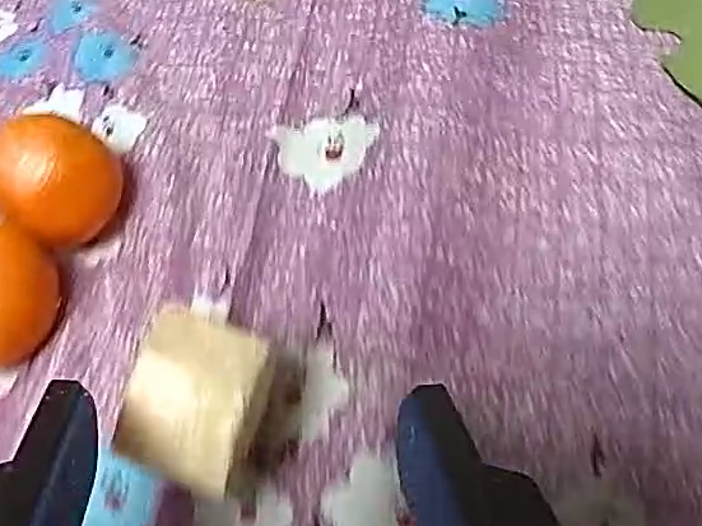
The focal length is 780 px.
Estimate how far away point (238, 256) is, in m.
0.176
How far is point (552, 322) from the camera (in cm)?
14.9
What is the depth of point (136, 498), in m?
0.146
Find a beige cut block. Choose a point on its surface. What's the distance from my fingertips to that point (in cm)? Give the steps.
Where the fingertips would meet: at (248, 413), depth ~ 12.9 cm
Beige cut block: at (193, 408), depth ~ 12.6 cm
Forward = object depth - fingertip depth = 12.6 - 12.9 = -0.3 cm
Right of the fingertips ~ -0.9 cm
Down from the fingertips ~ -0.2 cm
Distance = sqrt(forward**2 + right**2 + down**2) = sqrt((-0.3)**2 + (-0.9)**2 + (-0.2)**2) = 1.0 cm
